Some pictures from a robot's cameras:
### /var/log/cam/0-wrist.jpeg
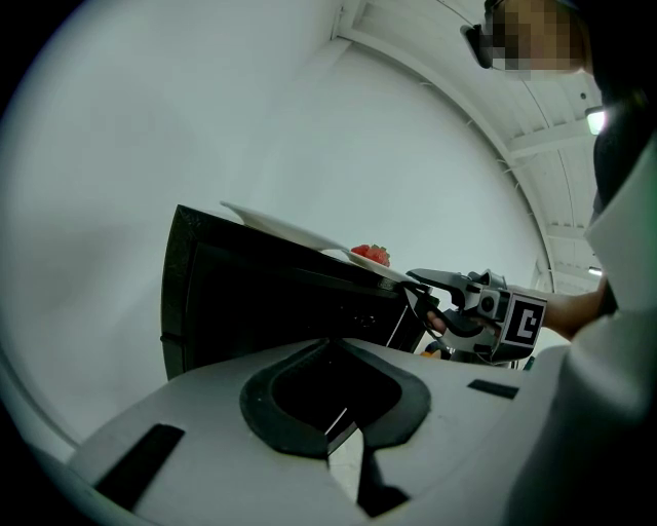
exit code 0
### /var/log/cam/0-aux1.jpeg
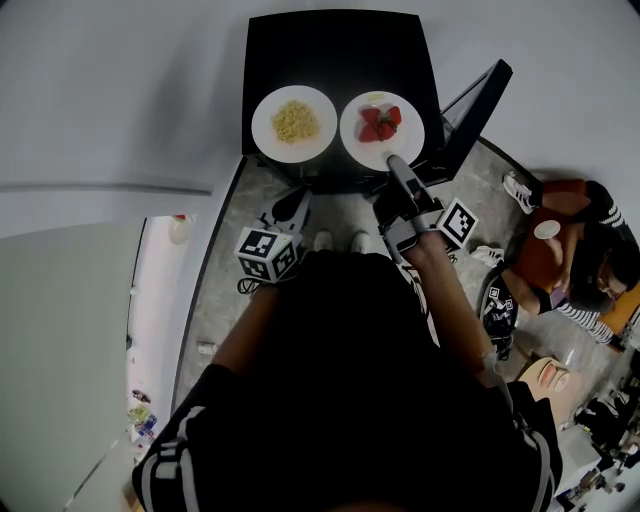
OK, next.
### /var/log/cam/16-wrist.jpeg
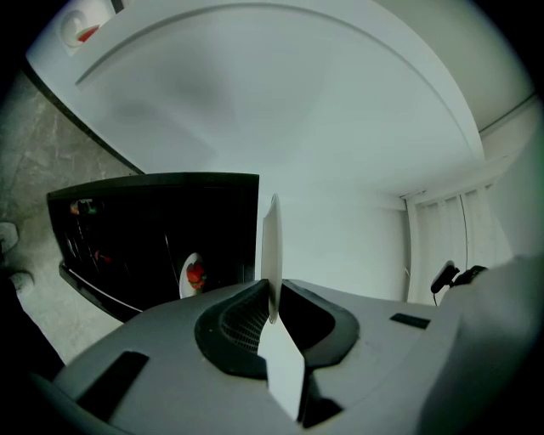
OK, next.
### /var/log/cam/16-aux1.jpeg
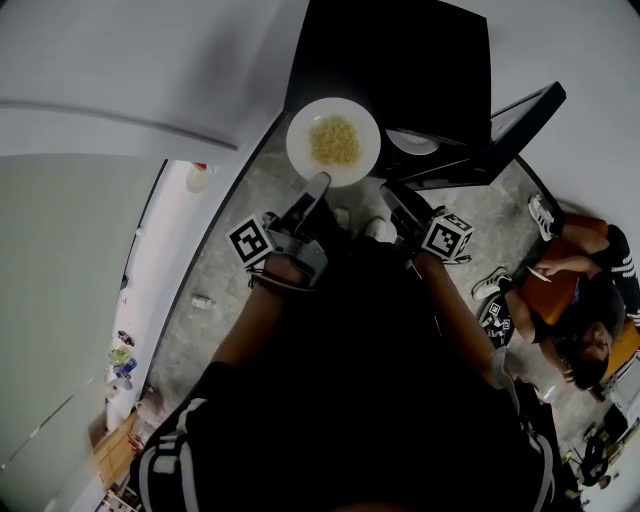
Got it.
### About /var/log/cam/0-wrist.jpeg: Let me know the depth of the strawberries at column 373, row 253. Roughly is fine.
24 centimetres

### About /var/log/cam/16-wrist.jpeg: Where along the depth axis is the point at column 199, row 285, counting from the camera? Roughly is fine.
29 centimetres

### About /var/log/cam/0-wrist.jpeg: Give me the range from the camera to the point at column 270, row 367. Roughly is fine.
7 centimetres

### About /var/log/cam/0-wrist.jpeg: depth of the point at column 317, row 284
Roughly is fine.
16 centimetres

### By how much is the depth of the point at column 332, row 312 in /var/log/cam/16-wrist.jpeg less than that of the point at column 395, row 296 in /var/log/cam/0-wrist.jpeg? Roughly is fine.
22 centimetres

